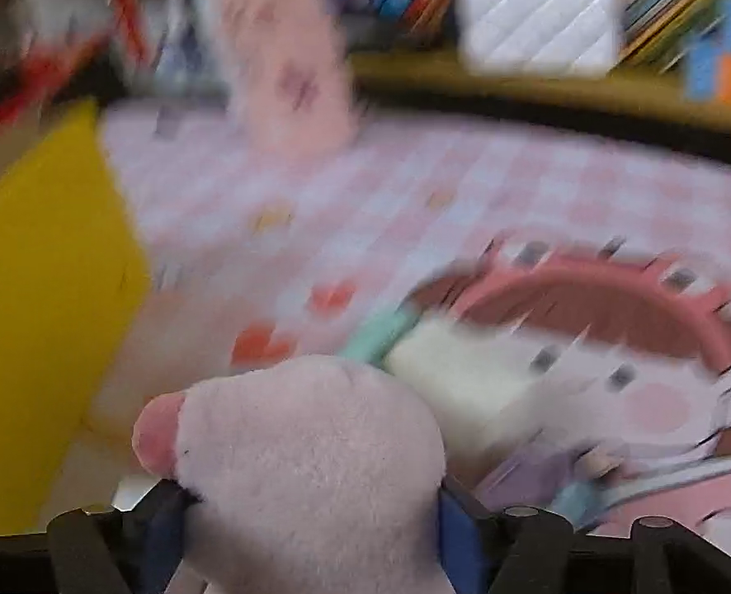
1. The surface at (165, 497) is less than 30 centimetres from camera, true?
yep
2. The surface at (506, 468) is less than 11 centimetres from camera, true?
nope
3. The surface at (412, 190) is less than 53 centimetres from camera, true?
yep
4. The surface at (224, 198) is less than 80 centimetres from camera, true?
yep
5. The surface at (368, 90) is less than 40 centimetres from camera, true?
nope
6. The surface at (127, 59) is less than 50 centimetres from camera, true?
nope
